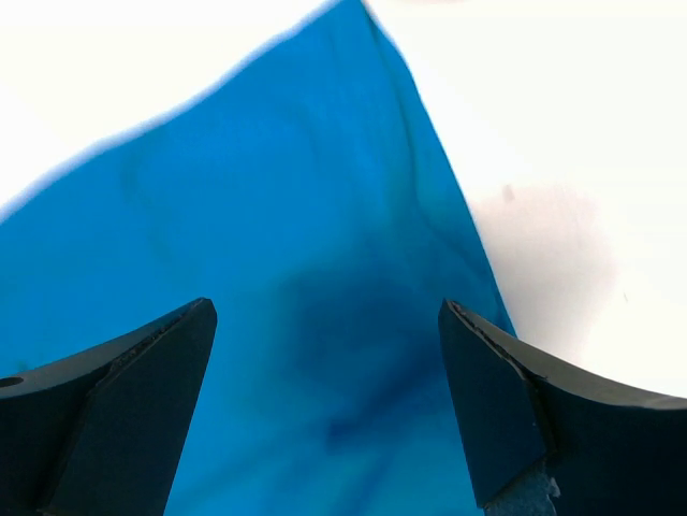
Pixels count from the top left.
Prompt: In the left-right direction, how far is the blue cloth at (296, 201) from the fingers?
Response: Left 1.6 cm.

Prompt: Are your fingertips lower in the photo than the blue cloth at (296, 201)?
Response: Yes.

